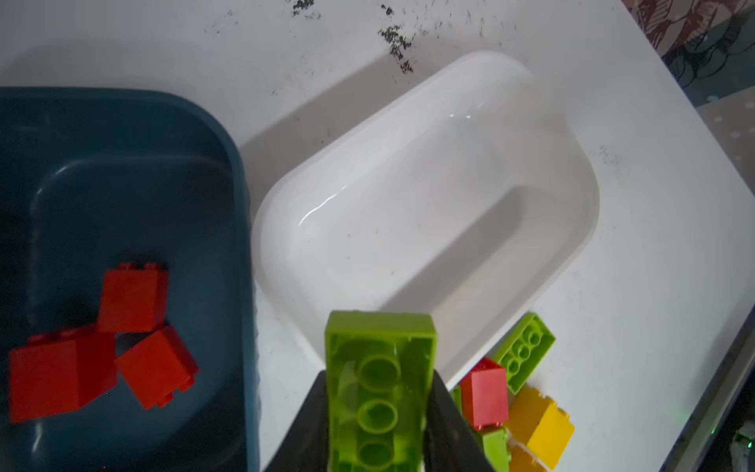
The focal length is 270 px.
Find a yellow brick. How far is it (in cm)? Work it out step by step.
Location: (538, 425)
Endpoints: (524, 444), (557, 406)
Size in the image = √((557 − 524)² + (444 − 406)²) = 50 px
Actual size ≈ 4.1 cm
Depth = focal length × actual size ÷ size in the image = 270 × 4.1 ÷ 50 = 22.1 cm
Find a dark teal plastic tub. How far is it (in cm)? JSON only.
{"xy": [122, 172], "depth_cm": 19.6}
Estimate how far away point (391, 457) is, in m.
0.082
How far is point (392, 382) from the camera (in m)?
0.077
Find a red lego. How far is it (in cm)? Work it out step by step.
Location: (158, 367)
Endpoints: (141, 341), (174, 390)
Size in the image = √((174 − 141)² + (390 − 341)²) = 59 px
Actual size ≈ 3.8 cm
Depth = focal length × actual size ÷ size in the image = 270 × 3.8 ÷ 59 = 17.4 cm
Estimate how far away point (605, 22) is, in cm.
31.6
